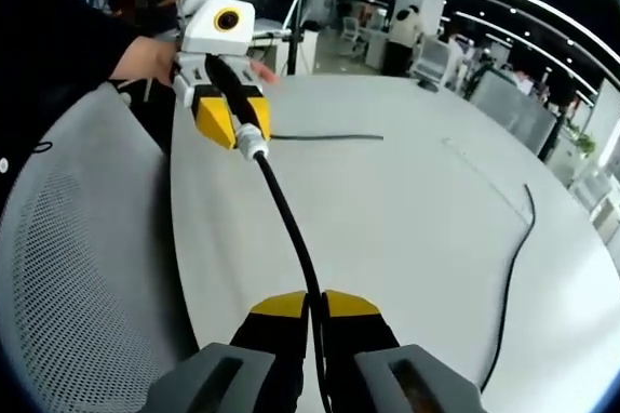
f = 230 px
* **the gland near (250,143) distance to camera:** 15.5 centimeters
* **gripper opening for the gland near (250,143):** 2.1 centimeters
